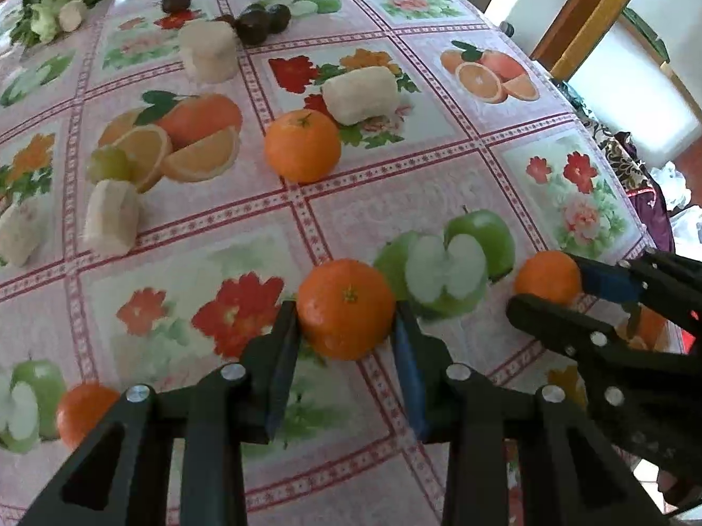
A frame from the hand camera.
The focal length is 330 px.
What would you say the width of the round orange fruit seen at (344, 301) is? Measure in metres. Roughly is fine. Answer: About 0.03 metres.
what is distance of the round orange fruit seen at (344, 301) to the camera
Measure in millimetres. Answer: About 105 millimetres from the camera.
